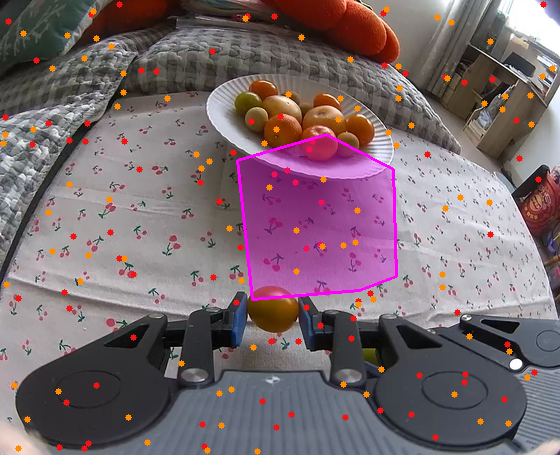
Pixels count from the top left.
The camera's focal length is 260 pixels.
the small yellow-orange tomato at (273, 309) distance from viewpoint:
0.139 m
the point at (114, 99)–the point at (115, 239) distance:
0.266 m
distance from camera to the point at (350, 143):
0.250 m
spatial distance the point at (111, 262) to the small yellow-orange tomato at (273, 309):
0.135 m
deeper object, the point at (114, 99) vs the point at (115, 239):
The point at (114, 99)
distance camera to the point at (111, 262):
0.177 m
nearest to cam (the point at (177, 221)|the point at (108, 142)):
The point at (177, 221)
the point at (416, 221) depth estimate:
0.263 m
